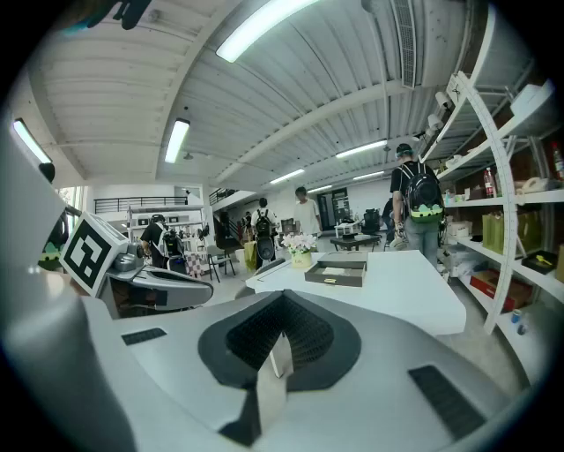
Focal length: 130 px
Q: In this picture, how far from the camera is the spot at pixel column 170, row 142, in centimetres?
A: The depth is 145 centimetres.
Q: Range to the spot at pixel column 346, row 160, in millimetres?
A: It's about 3736 millimetres away.
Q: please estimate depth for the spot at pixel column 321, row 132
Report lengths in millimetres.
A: I'd say 2471 millimetres.
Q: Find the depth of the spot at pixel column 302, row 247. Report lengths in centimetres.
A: 70 centimetres or so.
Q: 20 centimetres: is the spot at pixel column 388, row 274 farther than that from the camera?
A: yes
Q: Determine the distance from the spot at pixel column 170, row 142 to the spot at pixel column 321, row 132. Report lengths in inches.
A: It's about 110 inches.
